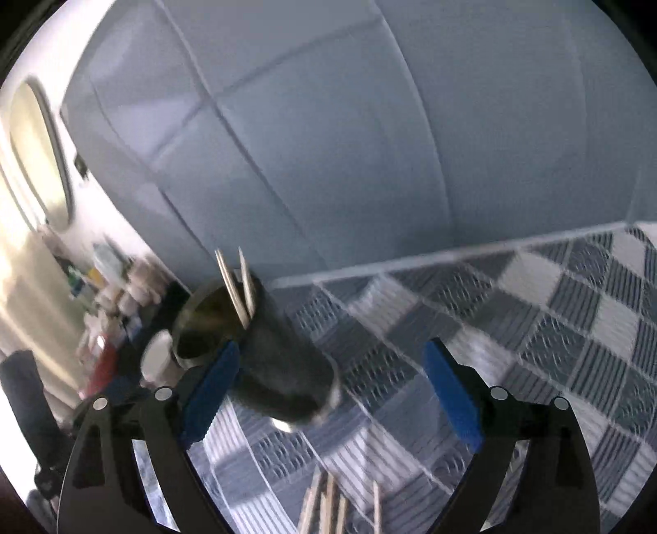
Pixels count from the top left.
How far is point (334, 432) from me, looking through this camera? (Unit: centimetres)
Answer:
Roughly 24.1 centimetres.
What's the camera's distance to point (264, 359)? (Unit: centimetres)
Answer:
Roughly 18.5 centimetres.
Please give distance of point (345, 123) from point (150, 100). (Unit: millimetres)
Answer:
Roughly 281 millimetres.
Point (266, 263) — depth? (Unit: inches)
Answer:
Roughly 16.9 inches.
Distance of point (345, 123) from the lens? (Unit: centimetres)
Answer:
Roughly 23.1 centimetres.
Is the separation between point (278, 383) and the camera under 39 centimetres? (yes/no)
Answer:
Yes.
